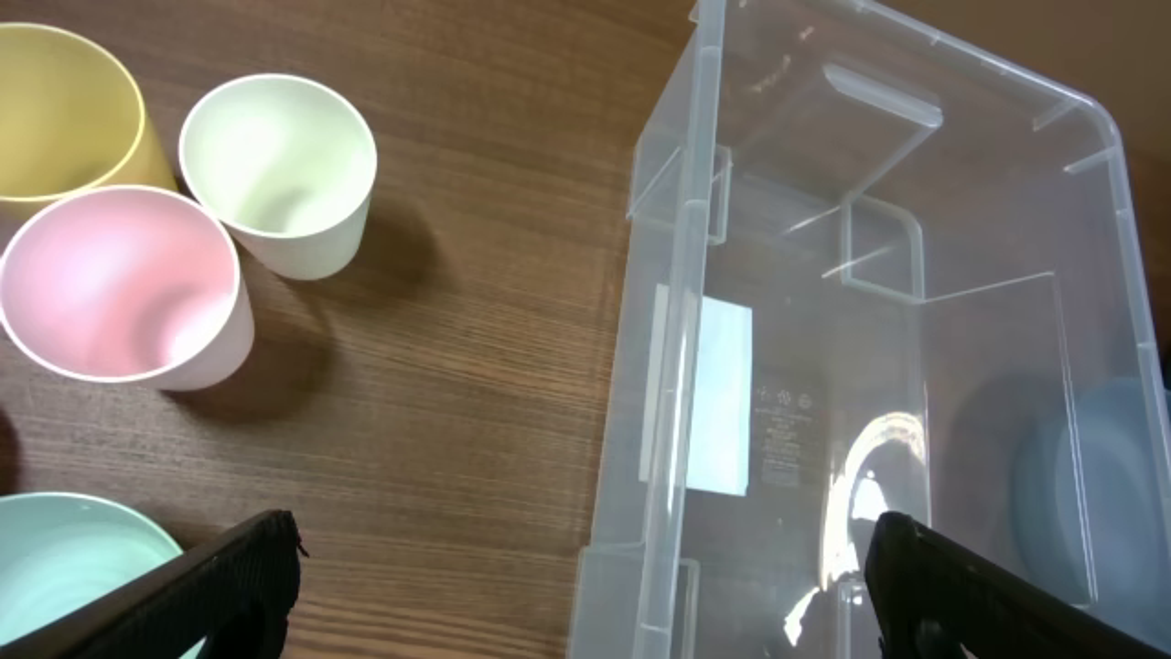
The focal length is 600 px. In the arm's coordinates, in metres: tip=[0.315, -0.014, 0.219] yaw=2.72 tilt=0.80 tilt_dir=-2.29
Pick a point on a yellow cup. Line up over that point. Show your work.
Yellow cup: at (79, 140)
Spot straight below the gripper: (449, 521)
Error right in the picture ≈ -0.191 m
Error up in the picture ≈ 0.173 m
Picture right, in the arm's axes = (cos(yaw), sin(yaw)) = (cos(2.72), sin(2.72)) = (-0.912, 0.409)
Picture up, in the arm's axes = (-sin(yaw), cos(yaw)) = (-0.409, -0.912)
Move = error right * picture right + error up * picture up = -0.191 * (-0.912, 0.409) + 0.173 * (-0.409, -0.912) = (0.103, -0.236) m
Target = tip + move = (0.315, -0.014) + (0.103, -0.236) = (0.418, -0.250) m
Length of the move = sqrt(0.103^2 + (-0.236)^2) = 0.257 m
Already lined up (within 0.02 m)? 0.257 >= 0.02, so no
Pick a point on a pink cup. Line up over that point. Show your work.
Pink cup: at (123, 293)
Spot straight below the gripper: (449, 521)
Error right in the picture ≈ -0.159 m
Error up in the picture ≈ 0.098 m
Picture right, in the arm's axes = (cos(yaw), sin(yaw)) = (cos(2.72), sin(2.72)) = (-0.912, 0.409)
Picture up, in the arm's axes = (-sin(yaw), cos(yaw)) = (-0.409, -0.912)
Move = error right * picture right + error up * picture up = -0.159 * (-0.912, 0.409) + 0.098 * (-0.409, -0.912) = (0.105, -0.154) m
Target = tip + move = (0.315, -0.014) + (0.105, -0.154) = (0.420, -0.168) m
Length of the move = sqrt(0.105^2 + (-0.154)^2) = 0.186 m
Already lined up (within 0.02 m)? 0.186 >= 0.02, so no
